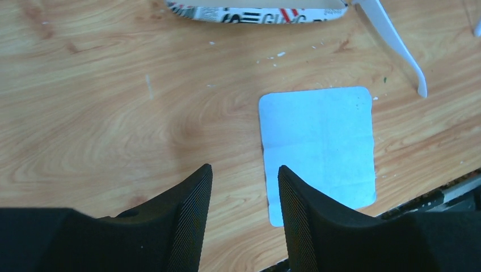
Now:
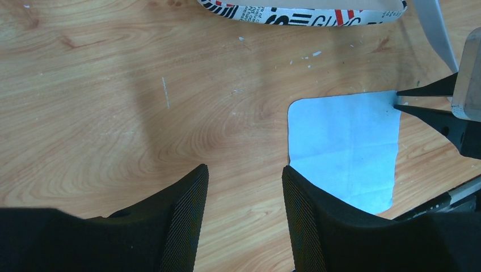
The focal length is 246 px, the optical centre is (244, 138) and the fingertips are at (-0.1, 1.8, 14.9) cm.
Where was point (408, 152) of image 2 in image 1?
[385, 145]
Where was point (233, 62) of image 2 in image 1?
[206, 62]
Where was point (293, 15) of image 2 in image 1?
[244, 13]
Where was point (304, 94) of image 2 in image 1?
[273, 89]
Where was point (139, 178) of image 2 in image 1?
[125, 160]
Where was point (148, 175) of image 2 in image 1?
[133, 158]
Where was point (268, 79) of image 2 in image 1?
[237, 75]
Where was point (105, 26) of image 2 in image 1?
[101, 35]
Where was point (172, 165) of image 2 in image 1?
[154, 149]
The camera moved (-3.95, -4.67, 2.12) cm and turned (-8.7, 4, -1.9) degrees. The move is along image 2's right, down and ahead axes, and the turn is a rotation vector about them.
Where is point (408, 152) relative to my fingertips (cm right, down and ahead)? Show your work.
In image 1: (385, 145)
Lens distortion: small
With the camera's turn undone = (385, 145) rotated by (8.7, -4, 1.9) degrees = (364, 112)
Shift in x = 364 - 408 = -44 px
Pixels from centre = 364 - 244 = 120 px
Depth = (focal length · move right - pixels from centre · move ahead) / shift = (246 · (-3.95) - 120 · 2.12) / (-44) = (-971.7 - 254.4) / (-44) = -1226.1 / (-44) = 27.9 cm
Right of the camera = (x - centre x) · depth / focal length = (408 - 244) · 27.9 / 246 = 18.6 cm
Down from the camera = (y - centre y) · depth / focal length = (152 - 138) · 27.9 / 246 = 1.6 cm
Offset = (right, down, depth) - fingertips = (18.6, 1.6, 27.9) - (-0.1, 1.8, 14.9) = (18.7, -0.2, 13.0) cm
Between the fingers? no
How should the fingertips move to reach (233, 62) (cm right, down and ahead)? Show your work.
In image 1: (206, 62)
Lens distortion: small
With the camera's turn undone = (206, 62) rotated by (8.7, -4, 1.9) degrees = (189, 16)
Shift in y = 16 - 62 = -46 px
Pixels from centre = 16 - 138 = -122 px
Depth = (focal length · move down - pixels from centre · move ahead) / shift = (246 · (-4.67) - (-122) · 2.12) / (-46) = (-1148.82 - (-258.64)) / (-46) = -890.18 / (-46) = 19.4 cm
Right of the camera = (x - centre x) · depth / focal length = (233 - 244) · 19.4 / 246 = -0.9 cm
Down from the camera = (y - centre y) · depth / focal length = (62 - 138) · 19.4 / 246 = -6.0 cm
Offset = (right, down, depth) - fingertips = (-0.9, -6.0, 19.4) - (-0.1, 1.8, 14.9) = (-0.8, -7.8, 4.5) cm
Between the fingers? no
